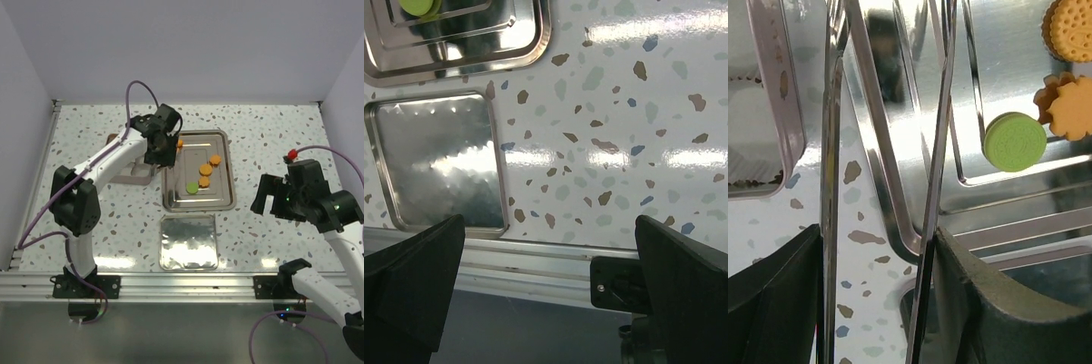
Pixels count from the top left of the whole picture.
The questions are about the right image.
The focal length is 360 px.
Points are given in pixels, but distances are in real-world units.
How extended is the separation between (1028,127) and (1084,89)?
4.3cm

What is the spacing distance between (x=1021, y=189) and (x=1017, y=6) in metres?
0.14

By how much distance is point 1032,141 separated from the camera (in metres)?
0.26

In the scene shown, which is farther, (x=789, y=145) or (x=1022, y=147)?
(x=1022, y=147)

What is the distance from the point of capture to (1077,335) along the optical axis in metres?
0.04

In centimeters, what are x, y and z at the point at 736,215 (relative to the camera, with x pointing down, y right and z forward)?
(2.7, -13.8, 27.7)

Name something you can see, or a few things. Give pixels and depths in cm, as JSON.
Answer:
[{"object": "green disc", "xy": [1015, 141], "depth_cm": 25.9}]

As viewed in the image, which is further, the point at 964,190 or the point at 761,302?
the point at 964,190

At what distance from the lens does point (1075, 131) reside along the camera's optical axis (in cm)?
25.2

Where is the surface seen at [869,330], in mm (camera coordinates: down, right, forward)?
(141, -39, 338)

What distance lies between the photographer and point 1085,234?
0.30 m

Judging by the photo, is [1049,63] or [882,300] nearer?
[1049,63]

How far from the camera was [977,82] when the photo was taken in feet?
0.81

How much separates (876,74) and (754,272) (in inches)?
6.95

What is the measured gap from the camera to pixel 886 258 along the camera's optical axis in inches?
12.00

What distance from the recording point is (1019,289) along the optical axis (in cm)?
8.3

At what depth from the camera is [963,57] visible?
9.45 inches

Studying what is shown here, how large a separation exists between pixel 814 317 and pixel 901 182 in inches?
6.28
